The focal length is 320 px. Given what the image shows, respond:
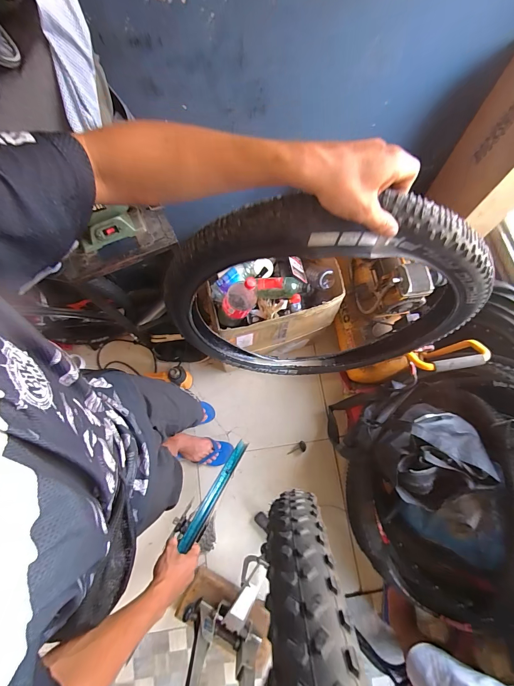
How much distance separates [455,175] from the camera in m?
0.973

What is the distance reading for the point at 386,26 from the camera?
26.03 inches

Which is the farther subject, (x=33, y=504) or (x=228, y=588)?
(x=228, y=588)

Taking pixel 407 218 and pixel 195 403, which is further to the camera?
pixel 195 403

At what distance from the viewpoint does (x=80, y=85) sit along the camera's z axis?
1.775 ft

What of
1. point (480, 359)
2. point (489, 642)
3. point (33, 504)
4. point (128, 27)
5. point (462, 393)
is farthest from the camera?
point (489, 642)

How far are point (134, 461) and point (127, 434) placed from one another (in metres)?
0.047

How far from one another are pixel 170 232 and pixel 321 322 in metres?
0.621

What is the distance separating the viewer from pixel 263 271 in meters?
1.071

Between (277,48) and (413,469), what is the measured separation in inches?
42.01

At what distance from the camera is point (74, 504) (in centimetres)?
27.1

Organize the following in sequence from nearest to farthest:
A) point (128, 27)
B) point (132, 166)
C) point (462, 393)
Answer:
point (132, 166) → point (128, 27) → point (462, 393)

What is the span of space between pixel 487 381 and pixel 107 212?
44.10 inches

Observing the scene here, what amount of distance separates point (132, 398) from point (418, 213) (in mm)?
570

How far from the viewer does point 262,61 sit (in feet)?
2.215

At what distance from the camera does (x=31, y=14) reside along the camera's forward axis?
18.44 inches

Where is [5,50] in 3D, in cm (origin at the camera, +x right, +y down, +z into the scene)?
(-39.8, -46.2, 50.0)

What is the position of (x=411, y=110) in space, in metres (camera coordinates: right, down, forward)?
(0.417, -0.630, 0.855)

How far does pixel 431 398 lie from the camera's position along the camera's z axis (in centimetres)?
107.8

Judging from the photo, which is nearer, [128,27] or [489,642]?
[128,27]

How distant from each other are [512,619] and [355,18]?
4.511 feet

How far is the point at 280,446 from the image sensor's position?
136.4cm

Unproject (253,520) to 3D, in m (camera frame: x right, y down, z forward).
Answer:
(-0.014, 0.712, 1.270)
